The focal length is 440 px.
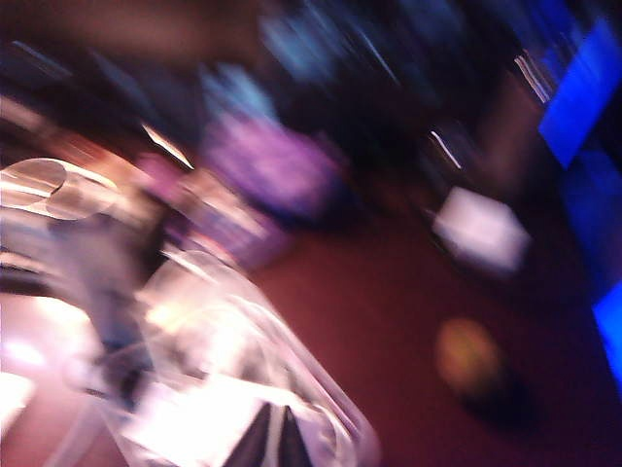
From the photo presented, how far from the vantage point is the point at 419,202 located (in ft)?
2.065

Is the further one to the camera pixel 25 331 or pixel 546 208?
pixel 546 208

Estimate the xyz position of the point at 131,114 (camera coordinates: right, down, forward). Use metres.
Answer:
(-0.303, -0.194, 0.717)

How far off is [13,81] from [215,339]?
1.937 ft

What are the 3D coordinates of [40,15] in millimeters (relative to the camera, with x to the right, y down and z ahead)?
(-431, -339, 680)

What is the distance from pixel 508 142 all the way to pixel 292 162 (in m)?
0.281

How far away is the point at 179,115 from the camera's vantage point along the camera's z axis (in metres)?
0.728

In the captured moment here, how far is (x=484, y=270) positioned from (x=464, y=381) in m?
0.154

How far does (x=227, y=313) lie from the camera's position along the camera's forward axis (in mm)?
419

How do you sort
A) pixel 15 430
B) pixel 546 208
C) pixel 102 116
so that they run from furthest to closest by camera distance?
pixel 102 116, pixel 546 208, pixel 15 430

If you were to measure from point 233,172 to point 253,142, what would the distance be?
4.7cm

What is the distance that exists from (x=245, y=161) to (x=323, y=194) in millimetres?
125

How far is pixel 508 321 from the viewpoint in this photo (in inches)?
19.85

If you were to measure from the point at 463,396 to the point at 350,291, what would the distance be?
0.533ft

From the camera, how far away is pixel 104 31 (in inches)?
28.21

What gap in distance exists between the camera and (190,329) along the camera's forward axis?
407 millimetres

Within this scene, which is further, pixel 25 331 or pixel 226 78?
pixel 226 78

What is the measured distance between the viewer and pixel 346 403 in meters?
0.433

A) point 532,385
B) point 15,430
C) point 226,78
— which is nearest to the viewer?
point 15,430

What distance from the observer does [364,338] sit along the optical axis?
48.1 cm

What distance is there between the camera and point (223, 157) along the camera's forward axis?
56.8cm

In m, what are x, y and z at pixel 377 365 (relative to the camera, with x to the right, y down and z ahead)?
(0.061, 0.136, 0.461)
